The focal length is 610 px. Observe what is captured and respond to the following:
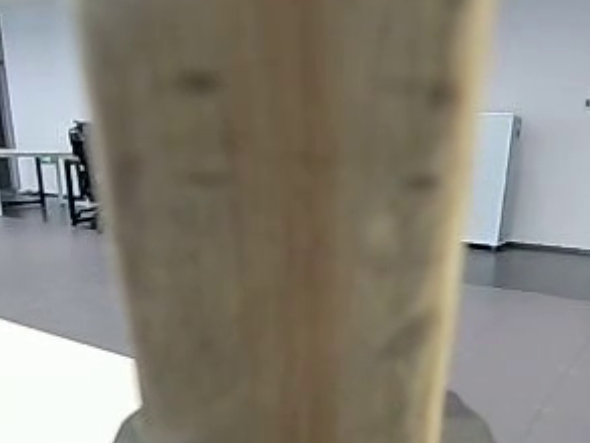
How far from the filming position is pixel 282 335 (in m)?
0.053

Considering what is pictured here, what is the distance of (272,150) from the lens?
0.051m

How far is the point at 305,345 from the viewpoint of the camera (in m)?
0.053

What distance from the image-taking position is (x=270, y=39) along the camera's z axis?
49 mm

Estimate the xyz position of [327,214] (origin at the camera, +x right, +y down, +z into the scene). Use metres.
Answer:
(0.003, 0.000, 0.051)

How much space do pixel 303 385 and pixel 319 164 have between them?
0.063 ft

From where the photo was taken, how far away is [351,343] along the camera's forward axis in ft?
0.173

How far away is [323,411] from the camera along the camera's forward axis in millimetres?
53

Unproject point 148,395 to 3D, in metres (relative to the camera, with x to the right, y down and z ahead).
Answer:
(-0.014, 0.016, 0.055)

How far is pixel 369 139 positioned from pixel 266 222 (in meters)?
0.011

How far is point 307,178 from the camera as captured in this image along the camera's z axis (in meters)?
0.051

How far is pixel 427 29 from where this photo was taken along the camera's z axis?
1.89 inches

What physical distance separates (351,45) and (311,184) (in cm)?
1.0

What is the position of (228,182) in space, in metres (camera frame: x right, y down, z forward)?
(-0.005, -0.003, 0.052)

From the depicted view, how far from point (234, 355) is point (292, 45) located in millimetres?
25

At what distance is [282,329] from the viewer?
0.053 metres
